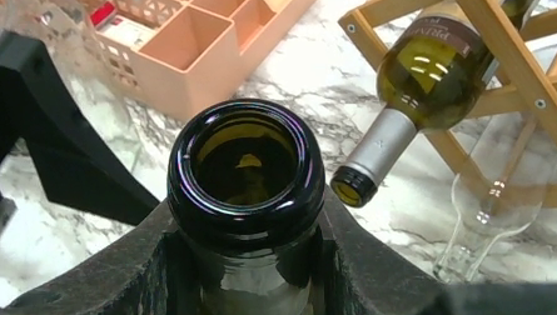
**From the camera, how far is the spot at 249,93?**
60.5 centimetres

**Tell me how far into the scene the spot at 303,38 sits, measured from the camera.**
65.2 centimetres

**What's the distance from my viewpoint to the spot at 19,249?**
50.8 centimetres

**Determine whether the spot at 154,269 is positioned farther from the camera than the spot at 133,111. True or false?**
False

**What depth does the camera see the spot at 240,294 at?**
11.4 centimetres

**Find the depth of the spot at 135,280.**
8.4 centimetres

